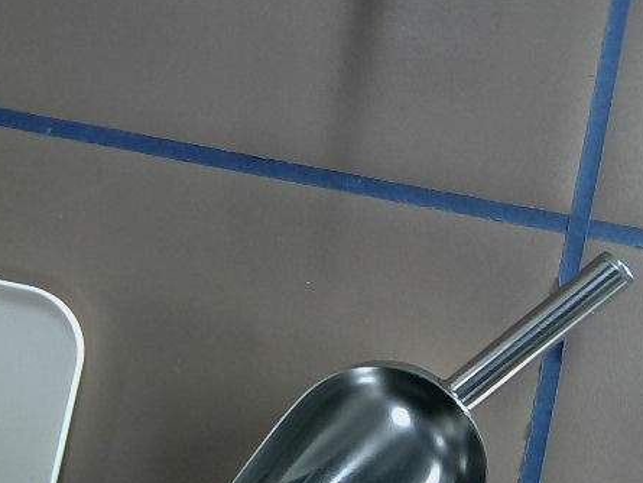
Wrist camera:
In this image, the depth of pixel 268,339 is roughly 356 mm.
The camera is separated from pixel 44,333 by 356 mm.
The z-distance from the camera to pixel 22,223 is 366 mm.
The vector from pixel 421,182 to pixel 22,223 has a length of 217 mm.
